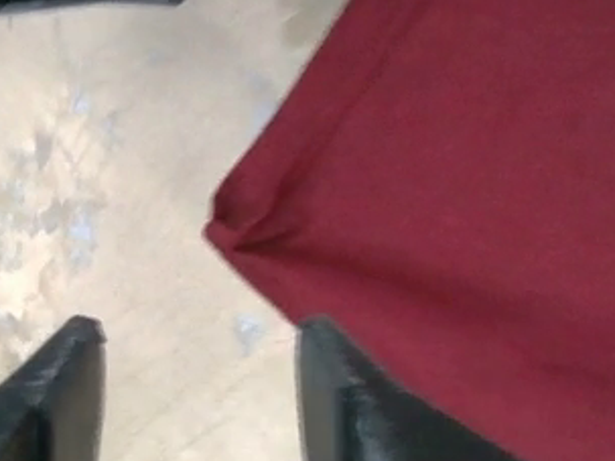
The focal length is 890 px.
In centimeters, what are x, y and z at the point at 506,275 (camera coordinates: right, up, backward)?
(6.7, -1.5, -31.0)

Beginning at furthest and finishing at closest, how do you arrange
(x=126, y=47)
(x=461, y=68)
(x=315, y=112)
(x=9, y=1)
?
(x=126, y=47) → (x=315, y=112) → (x=461, y=68) → (x=9, y=1)

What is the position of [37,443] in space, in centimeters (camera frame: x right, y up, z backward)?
(-2.8, -2.2, -8.8)

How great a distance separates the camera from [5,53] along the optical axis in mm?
461

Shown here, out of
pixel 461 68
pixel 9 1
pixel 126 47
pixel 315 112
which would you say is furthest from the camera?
pixel 126 47

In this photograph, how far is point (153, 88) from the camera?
40.2 cm

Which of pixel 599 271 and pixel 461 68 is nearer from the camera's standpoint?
pixel 599 271

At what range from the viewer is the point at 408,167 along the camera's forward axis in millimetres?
330

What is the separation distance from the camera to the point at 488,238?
1.029 ft

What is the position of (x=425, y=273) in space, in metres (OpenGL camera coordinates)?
(0.041, -0.015, -0.326)

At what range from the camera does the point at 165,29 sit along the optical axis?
398 mm

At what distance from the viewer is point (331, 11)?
0.352 metres

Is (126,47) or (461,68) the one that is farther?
(126,47)

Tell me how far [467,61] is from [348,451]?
24.9 cm

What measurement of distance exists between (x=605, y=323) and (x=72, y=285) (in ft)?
0.836

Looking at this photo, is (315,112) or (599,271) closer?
(599,271)

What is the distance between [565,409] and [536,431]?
0.013m

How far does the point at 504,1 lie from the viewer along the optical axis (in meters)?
0.312

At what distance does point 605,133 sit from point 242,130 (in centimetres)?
14.7

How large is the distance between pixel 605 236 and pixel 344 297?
0.326 feet

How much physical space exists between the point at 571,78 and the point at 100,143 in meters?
0.223

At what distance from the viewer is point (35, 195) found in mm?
447

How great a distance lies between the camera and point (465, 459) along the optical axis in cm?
8.7
